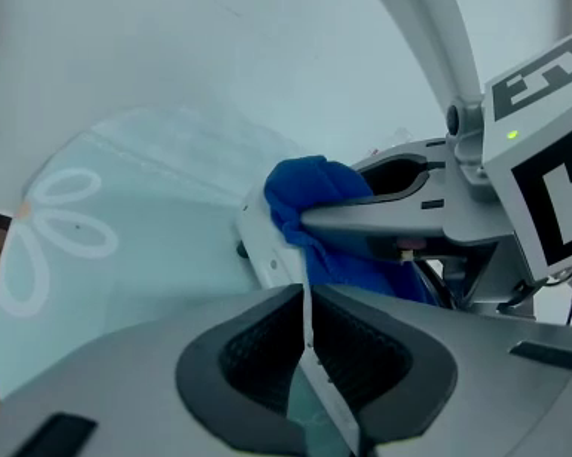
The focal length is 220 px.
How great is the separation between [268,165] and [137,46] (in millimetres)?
431

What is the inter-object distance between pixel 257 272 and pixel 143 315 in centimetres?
8.9

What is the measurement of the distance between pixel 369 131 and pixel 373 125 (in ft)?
0.105

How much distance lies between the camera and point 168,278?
0.551 feet

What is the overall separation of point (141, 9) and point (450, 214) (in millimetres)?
651

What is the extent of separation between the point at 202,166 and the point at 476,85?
1.225 meters

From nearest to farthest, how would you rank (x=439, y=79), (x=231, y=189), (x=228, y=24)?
1. (x=231, y=189)
2. (x=228, y=24)
3. (x=439, y=79)

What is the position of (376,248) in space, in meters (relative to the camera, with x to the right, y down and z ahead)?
(0.051, 0.013, 0.124)

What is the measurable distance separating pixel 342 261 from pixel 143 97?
61.2 centimetres

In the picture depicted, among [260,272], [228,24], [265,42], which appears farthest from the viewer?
[265,42]

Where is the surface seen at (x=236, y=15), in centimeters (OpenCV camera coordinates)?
(-13.3, -50.7, 38.7)

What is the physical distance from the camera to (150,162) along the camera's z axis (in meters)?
0.237

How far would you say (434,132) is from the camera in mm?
1037

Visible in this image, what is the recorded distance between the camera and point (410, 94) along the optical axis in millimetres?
771

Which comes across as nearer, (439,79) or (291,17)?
(291,17)

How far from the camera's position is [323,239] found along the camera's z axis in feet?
0.495

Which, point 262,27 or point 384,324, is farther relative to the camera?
point 262,27

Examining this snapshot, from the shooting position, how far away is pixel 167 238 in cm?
19.1

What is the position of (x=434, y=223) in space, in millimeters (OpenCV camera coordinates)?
(67, 0, 91)

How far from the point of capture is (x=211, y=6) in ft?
1.156

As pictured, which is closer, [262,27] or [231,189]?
[231,189]

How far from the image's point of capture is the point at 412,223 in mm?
99

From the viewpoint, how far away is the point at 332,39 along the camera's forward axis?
1.656 feet
